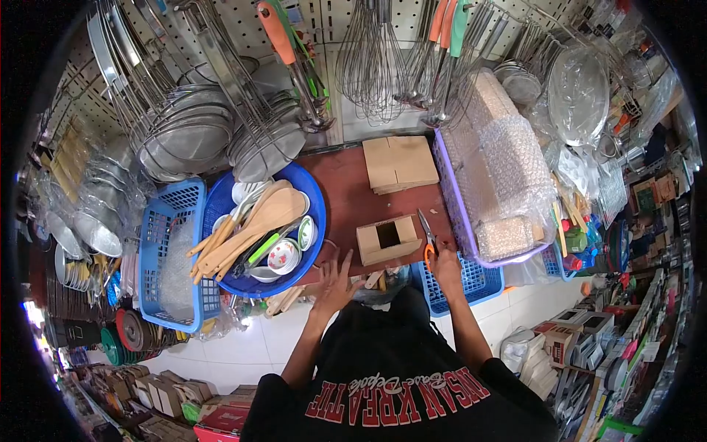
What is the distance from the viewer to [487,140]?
376 millimetres

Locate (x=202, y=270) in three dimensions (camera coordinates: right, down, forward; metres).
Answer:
(-0.356, 0.106, 0.405)

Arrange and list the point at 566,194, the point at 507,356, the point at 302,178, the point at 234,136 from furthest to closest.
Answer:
the point at 507,356 → the point at 566,194 → the point at 302,178 → the point at 234,136

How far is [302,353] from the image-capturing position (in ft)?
1.337

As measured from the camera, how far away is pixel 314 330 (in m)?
0.454

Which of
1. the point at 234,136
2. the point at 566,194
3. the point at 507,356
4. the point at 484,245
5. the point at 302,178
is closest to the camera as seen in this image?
the point at 234,136

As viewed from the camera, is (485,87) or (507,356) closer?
(485,87)

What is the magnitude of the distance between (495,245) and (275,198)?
0.554m

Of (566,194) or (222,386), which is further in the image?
(222,386)

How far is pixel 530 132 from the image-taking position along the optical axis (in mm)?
322

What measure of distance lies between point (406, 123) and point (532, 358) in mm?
1691

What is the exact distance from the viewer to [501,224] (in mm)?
469

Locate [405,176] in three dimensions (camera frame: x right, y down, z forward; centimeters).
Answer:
(12.3, -13.3, 63.8)

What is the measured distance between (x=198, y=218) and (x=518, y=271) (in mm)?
1306

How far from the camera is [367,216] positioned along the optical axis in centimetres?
64.7

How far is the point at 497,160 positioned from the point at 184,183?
769 mm

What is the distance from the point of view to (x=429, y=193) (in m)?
0.668

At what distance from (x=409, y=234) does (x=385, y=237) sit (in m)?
0.055

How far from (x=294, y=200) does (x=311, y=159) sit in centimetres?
16.3

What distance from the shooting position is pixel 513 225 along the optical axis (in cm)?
47.2

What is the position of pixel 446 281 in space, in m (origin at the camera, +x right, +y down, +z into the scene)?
(0.198, 0.139, 0.501)

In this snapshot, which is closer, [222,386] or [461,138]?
[461,138]

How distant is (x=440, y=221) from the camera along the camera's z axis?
2.111 ft
